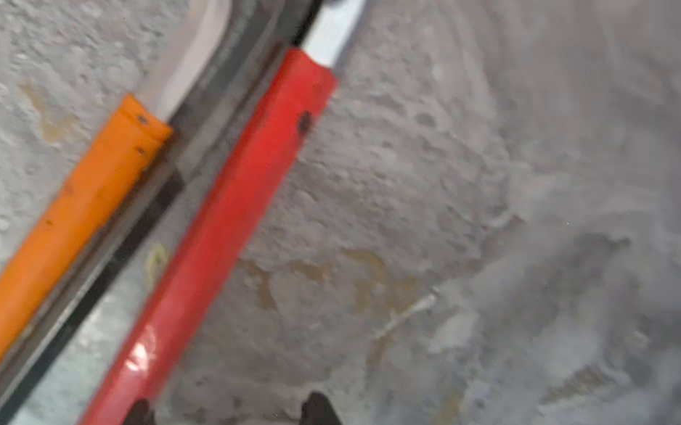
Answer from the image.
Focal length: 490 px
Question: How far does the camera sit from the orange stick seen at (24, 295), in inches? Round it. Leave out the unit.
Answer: 3

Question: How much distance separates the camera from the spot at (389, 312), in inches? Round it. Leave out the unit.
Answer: 4

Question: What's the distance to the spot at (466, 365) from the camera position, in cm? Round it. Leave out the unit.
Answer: 12

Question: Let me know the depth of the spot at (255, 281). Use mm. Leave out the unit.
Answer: 105

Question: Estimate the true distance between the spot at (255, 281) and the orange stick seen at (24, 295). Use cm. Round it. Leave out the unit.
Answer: 5

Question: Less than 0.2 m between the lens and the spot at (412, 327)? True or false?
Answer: True.

